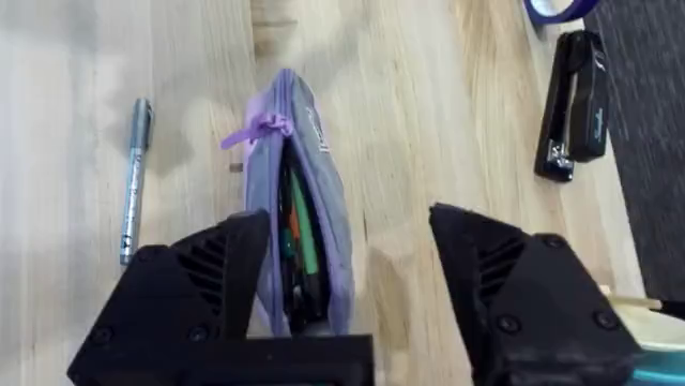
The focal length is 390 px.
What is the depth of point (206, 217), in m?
0.34
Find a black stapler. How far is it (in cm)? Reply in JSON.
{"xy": [574, 102], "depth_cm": 41.5}
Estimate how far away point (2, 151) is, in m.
0.32
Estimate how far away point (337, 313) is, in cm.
26.8
